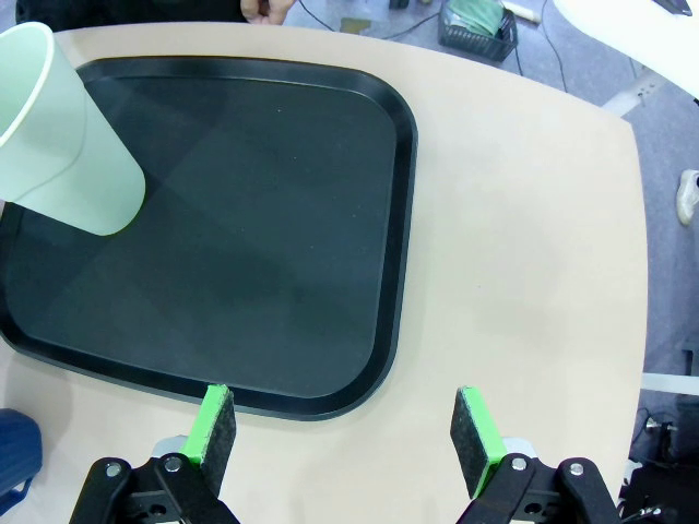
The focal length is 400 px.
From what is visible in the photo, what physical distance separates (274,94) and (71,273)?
21.8cm

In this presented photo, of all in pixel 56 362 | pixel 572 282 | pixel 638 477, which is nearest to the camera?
pixel 56 362

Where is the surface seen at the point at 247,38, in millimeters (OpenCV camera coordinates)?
(-93, -210, 302)

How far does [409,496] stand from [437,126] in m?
0.29

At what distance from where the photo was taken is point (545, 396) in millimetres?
283

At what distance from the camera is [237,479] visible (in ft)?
0.83

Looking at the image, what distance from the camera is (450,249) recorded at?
0.955ft

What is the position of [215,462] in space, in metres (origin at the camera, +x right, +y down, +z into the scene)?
(-0.041, 0.057, 0.104)

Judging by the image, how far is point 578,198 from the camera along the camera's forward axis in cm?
31.0

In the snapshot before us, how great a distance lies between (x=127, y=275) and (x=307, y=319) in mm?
140

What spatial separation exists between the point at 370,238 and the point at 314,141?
0.09m

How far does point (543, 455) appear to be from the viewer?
276mm

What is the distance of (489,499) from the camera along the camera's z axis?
80mm

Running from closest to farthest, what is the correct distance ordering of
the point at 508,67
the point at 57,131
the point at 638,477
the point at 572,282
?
the point at 57,131 → the point at 572,282 → the point at 638,477 → the point at 508,67

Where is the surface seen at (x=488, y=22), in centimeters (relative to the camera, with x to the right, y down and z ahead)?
(52.0, -94.6, 121.5)

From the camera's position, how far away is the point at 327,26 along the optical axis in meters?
1.29

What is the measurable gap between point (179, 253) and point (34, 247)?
0.471 ft

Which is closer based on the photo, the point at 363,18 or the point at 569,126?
the point at 569,126

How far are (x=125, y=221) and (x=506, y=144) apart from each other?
0.32 metres

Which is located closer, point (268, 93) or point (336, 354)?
point (336, 354)

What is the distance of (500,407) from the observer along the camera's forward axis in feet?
0.91

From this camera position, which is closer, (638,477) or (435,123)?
(435,123)

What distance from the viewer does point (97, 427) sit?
0.801ft
